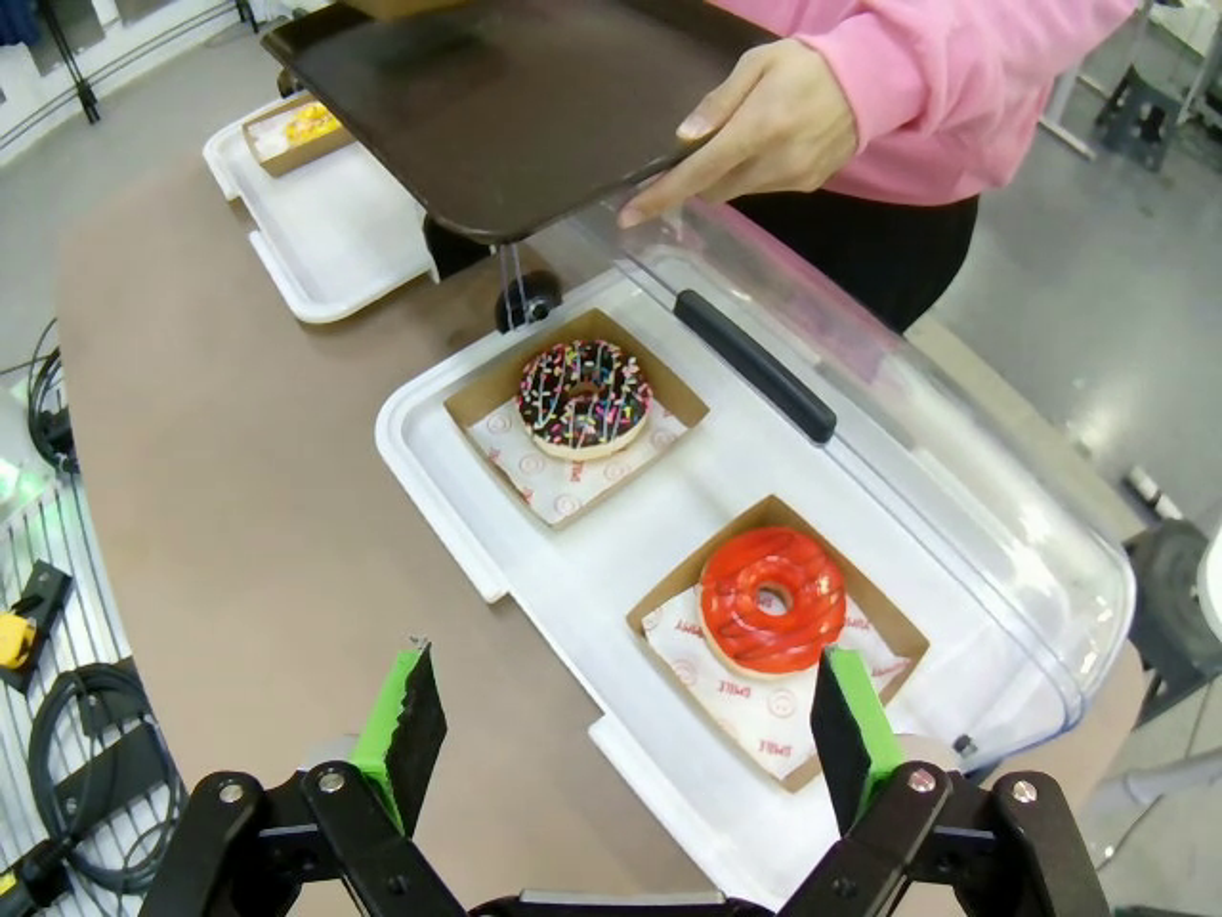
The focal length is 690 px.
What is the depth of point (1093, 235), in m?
1.983
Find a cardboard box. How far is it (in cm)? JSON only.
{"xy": [909, 644], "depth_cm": 39.7}
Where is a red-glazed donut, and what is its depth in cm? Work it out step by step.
Pixel: (783, 562)
Endpoints: (773, 528), (773, 675)
Apparent size = 675 - 528 = 147 px
Actual size: about 9.1 cm
Distance from the camera = focal length * actual size / apparent size = 690 * 9.1 / 147 = 42.7 cm
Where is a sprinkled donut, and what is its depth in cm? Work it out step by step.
Pixel: (583, 396)
Endpoints: (527, 428), (640, 371)
Apparent size = sqrt((640 - 527)^2 + (428 - 371)^2) = 127 px
Actual size: about 8.9 cm
Distance from the camera = focal length * actual size / apparent size = 690 * 8.9 / 127 = 48.4 cm
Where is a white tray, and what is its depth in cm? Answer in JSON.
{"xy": [337, 239], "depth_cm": 61.9}
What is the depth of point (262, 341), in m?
0.562
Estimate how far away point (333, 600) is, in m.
0.443
